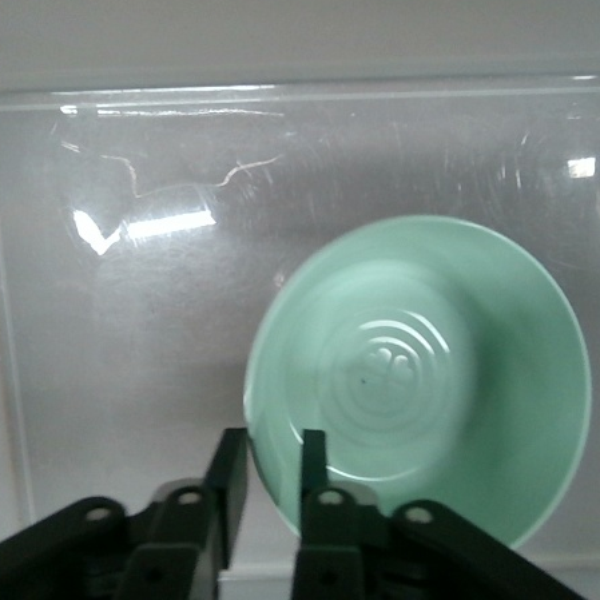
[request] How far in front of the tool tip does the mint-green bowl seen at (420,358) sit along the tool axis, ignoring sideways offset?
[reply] 48 mm
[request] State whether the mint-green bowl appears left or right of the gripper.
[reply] right
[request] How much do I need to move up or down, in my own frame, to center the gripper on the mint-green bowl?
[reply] 28 mm up
